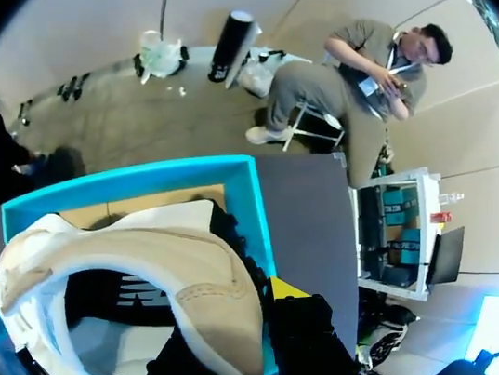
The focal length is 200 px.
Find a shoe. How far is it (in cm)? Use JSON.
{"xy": [258, 135], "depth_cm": 120.2}
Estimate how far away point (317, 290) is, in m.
0.40
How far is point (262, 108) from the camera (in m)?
1.30
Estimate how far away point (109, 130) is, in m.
0.90
